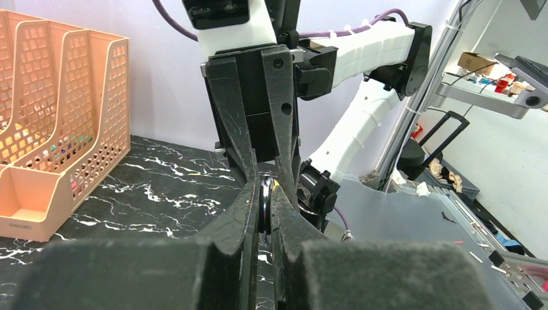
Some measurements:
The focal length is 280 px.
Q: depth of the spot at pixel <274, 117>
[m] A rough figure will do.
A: 0.20 m.
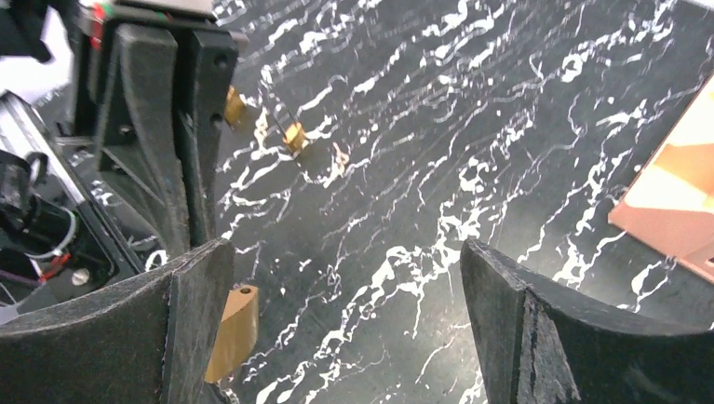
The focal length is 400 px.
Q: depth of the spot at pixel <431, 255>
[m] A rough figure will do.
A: 0.41 m.
